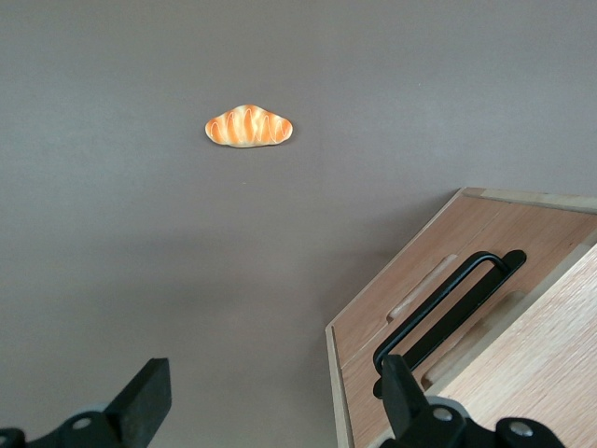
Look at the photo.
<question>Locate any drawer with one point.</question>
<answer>(x=410, y=299)</answer>
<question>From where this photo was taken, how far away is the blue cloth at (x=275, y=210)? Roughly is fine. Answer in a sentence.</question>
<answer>I don't see any blue cloth in this image.</answer>
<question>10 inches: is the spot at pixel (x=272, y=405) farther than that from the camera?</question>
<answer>Yes</answer>
